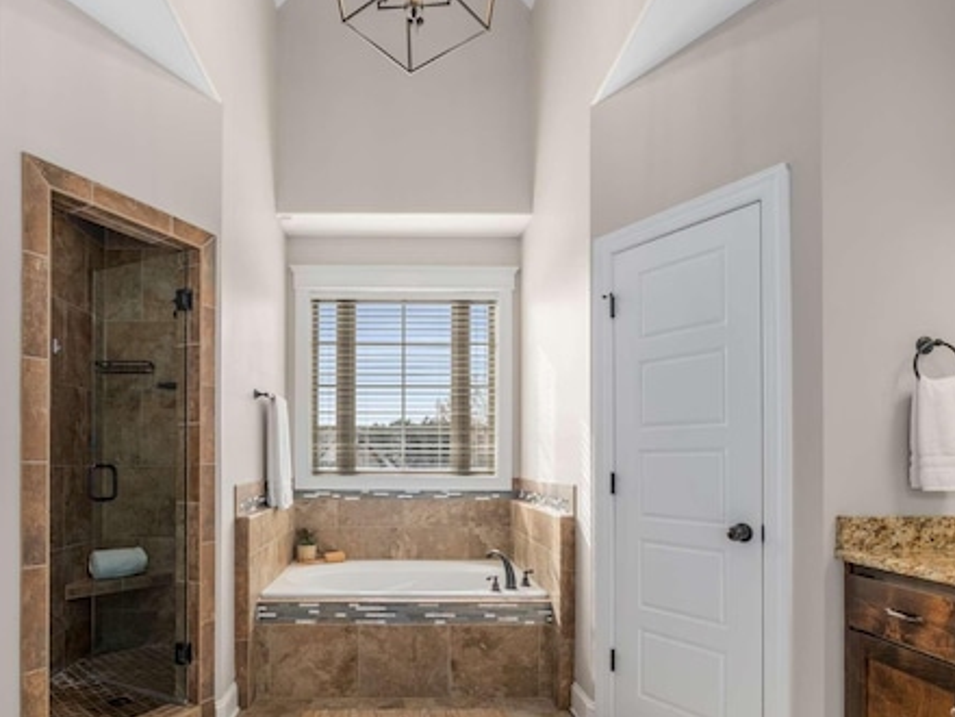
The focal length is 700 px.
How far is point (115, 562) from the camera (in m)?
3.656
